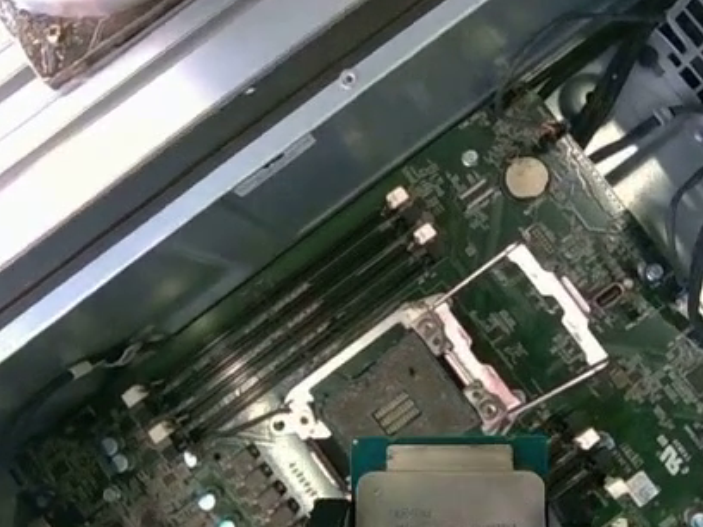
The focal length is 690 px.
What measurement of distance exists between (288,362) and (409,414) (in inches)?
2.37

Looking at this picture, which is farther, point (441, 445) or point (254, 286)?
point (254, 286)

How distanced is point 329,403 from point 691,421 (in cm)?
16.6

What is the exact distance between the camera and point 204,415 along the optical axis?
1.055 ft

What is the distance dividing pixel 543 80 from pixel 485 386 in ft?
0.502

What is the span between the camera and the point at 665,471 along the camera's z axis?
11.79 inches

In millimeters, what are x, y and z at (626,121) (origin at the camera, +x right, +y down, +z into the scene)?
(137, -71, 329)

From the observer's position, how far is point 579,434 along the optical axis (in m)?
0.288

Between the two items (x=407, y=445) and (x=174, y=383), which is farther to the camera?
(x=174, y=383)

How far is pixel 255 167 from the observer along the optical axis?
0.177 m

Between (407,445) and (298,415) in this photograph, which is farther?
(298,415)

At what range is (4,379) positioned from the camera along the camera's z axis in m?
0.239

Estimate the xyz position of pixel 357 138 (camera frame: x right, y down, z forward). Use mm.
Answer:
(3, -45, 249)

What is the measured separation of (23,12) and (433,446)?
32.4 centimetres

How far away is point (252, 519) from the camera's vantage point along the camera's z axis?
31.7 cm

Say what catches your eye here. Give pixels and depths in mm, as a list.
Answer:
- socket (393, 398): 312 mm

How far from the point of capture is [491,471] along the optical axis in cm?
15.5

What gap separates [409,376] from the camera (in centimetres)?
31.1
